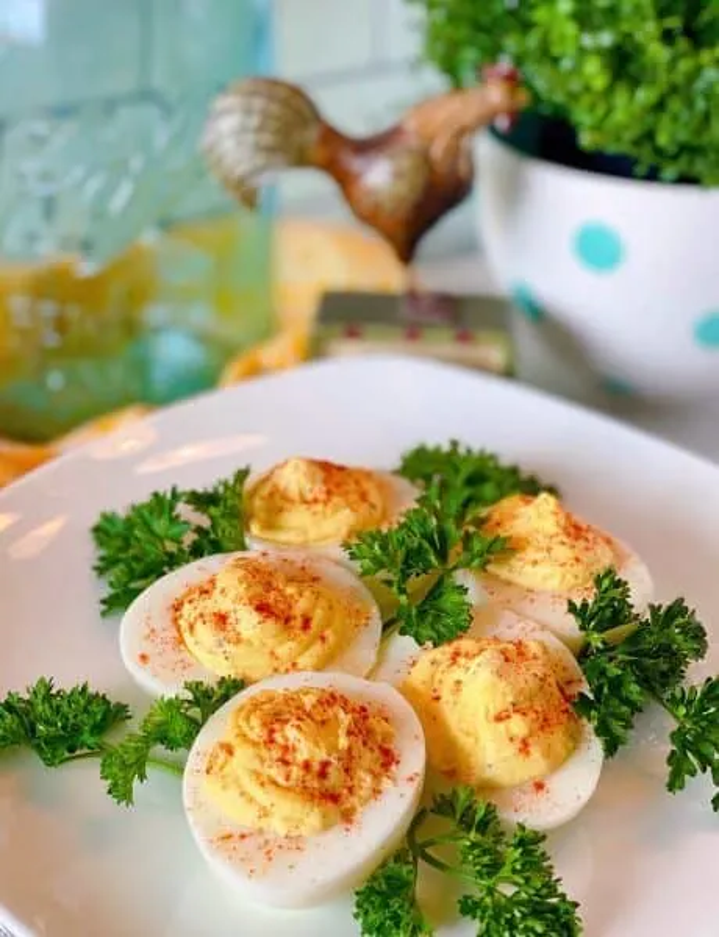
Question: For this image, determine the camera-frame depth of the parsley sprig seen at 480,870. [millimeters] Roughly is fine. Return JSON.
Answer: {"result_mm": 439}

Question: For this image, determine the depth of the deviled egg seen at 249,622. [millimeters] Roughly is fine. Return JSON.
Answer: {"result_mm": 479}

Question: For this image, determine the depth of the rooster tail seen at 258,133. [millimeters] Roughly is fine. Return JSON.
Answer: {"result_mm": 627}

